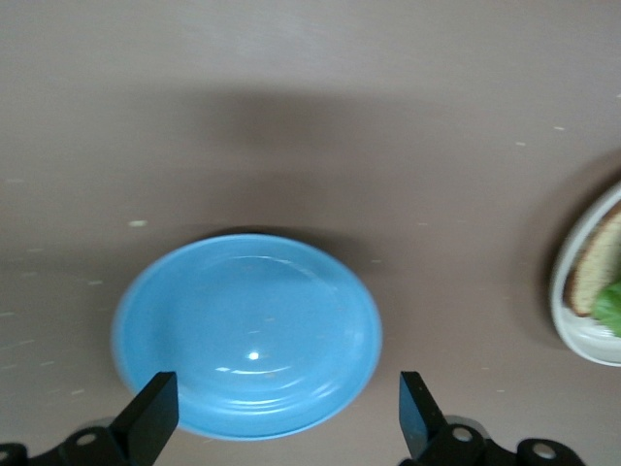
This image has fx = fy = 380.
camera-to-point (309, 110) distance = 9.8in
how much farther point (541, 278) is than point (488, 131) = 2.3in
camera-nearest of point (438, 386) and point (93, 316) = point (93, 316)
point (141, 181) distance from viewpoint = 10.1in
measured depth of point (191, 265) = 10.8in
